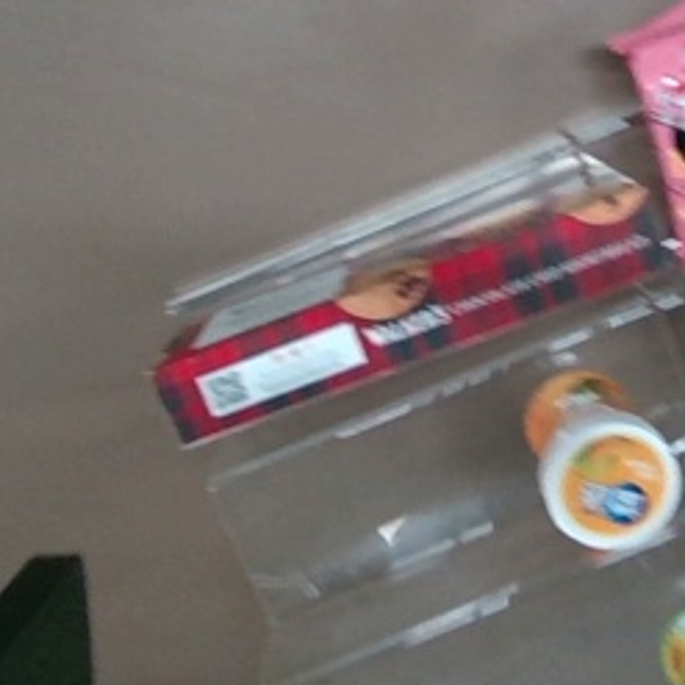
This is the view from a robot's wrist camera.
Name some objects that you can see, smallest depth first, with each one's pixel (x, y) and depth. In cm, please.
- orange and white cup: [608, 478], 43.6 cm
- red cookie box: [331, 331], 48.2 cm

